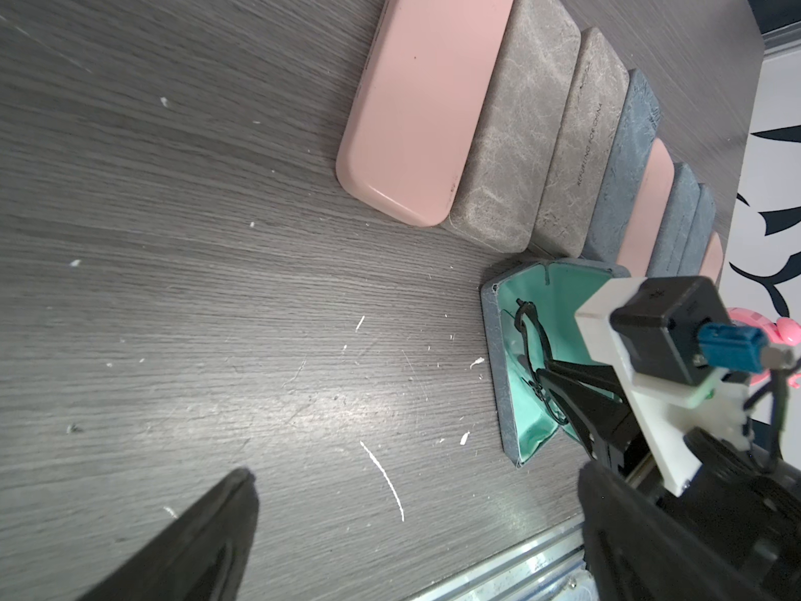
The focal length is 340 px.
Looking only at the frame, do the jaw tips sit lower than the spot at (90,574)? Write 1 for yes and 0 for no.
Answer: 0.
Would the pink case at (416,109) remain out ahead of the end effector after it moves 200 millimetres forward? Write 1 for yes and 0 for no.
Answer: 0
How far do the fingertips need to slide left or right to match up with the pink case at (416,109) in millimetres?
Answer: Right 2 millimetres.
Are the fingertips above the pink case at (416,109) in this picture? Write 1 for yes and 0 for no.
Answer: 0.
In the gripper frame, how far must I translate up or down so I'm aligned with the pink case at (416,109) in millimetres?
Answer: Up 88 millimetres.
